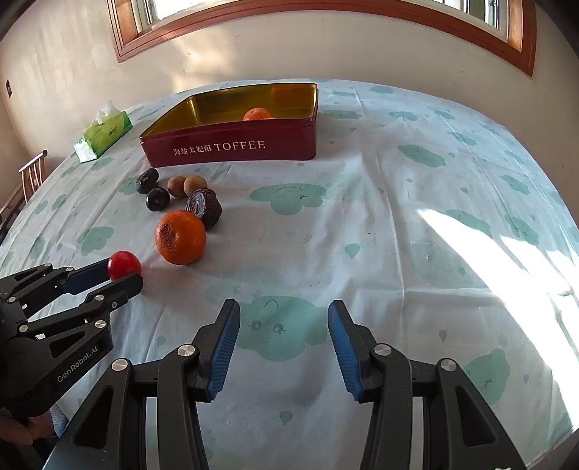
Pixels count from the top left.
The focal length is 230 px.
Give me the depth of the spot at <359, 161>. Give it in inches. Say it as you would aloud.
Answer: ten inches
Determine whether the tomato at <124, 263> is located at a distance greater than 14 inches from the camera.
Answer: nope
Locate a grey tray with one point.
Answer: no grey tray in view
